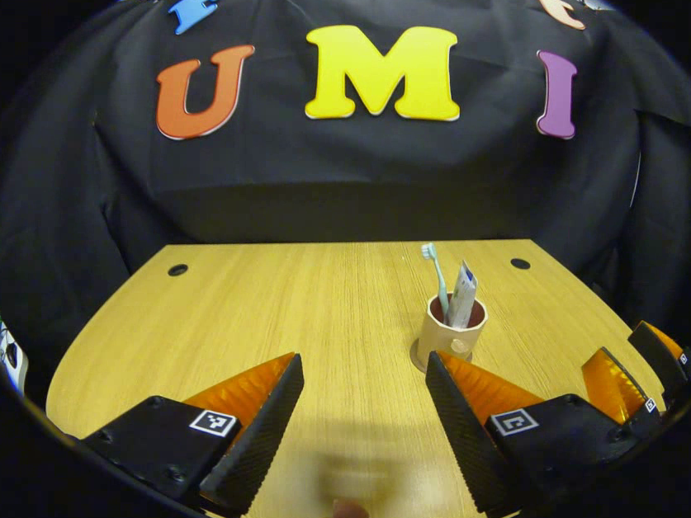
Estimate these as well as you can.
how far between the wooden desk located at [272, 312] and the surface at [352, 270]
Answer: Approx. 18.6 cm
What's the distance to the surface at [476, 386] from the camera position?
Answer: Approx. 9.0 cm
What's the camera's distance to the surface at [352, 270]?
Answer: Approx. 52.3 cm
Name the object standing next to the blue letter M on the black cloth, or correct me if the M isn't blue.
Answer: The letter M is yellow, not blue, and it hangs between an orange U and a purple I.
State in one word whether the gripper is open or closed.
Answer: Open
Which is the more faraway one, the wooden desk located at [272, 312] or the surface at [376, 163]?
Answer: The surface at [376, 163]
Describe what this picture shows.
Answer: A gripper with black and orange fingers reaches over a light wooden table holding a cup with a toothbrush and a tube in it, in front of a black cloth decorated with colorful letters.
